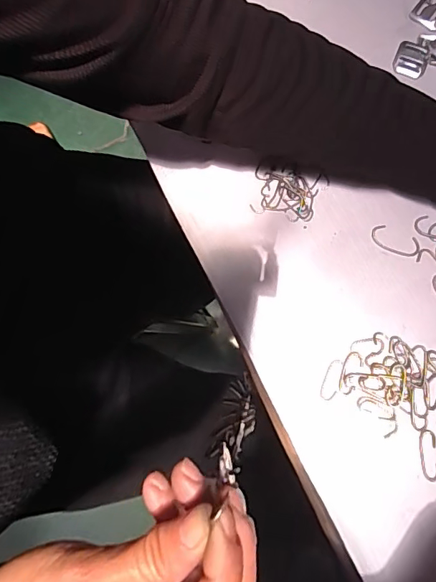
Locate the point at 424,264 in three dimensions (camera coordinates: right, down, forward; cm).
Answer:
(17.3, -2.3, 36.0)

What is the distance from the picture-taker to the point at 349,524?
13.97 inches

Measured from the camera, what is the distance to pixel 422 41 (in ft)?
1.215

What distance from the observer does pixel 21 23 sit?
183mm

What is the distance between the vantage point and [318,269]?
0.370 m

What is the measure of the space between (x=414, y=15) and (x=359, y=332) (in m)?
0.308

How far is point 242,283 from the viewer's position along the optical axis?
373mm

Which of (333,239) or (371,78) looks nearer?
(371,78)

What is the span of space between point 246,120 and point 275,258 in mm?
128

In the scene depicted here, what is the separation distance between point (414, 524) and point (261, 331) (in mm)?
169

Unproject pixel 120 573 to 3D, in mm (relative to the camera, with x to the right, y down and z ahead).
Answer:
(-32, 100, 212)

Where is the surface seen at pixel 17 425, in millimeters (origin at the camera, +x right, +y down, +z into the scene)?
(-115, 73, 331)

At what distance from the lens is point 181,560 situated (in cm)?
21.1

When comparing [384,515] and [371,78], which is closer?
[371,78]

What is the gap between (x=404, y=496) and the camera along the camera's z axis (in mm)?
351

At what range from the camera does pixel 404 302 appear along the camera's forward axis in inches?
14.20

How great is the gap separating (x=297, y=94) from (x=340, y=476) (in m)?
0.271

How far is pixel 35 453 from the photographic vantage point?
33.5 cm

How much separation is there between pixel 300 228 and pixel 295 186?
0.121 feet

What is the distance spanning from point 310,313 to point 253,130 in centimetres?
15.4
